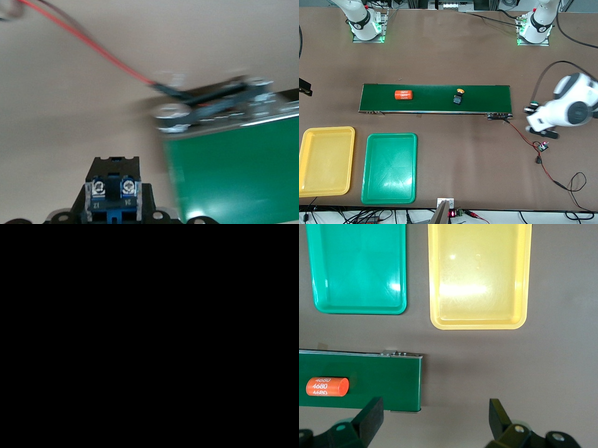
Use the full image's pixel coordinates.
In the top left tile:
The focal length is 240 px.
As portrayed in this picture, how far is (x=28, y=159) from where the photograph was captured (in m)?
0.31

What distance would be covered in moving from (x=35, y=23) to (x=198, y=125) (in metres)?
0.20

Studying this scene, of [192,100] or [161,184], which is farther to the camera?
[161,184]

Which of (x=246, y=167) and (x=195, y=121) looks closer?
(x=195, y=121)

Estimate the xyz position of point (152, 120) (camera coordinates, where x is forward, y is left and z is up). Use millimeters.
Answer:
(304, -3, -11)

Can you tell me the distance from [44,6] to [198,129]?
0.20 meters

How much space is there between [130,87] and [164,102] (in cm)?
4.5

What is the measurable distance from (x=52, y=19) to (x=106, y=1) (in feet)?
0.19

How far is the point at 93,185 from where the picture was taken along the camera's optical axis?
0.12m

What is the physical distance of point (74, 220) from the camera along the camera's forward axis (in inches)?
4.46

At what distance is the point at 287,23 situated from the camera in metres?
0.27

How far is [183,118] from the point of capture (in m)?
0.23

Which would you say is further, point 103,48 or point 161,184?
point 161,184

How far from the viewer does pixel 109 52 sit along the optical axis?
10.29 inches

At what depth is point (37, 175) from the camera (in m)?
0.32

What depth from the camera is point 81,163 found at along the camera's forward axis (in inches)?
12.69

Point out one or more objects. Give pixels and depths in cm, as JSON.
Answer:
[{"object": "button", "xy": [113, 200], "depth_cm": 12.1}]

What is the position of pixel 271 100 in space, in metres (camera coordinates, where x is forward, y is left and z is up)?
(0.268, -0.130, 0.013)
